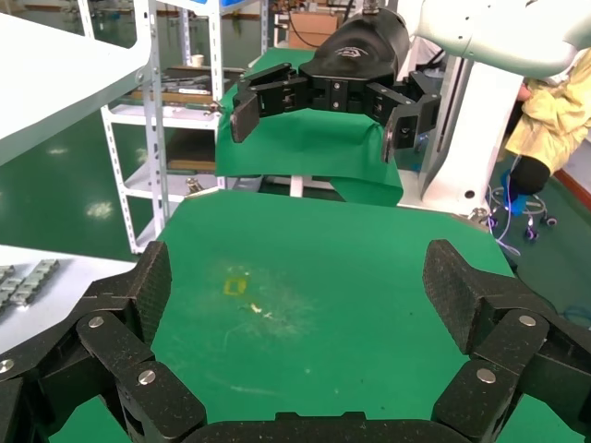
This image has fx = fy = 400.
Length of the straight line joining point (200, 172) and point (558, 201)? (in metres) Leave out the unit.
2.43
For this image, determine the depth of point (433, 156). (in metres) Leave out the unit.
1.94
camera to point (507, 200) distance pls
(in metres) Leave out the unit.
2.14
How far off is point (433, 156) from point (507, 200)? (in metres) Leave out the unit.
0.53
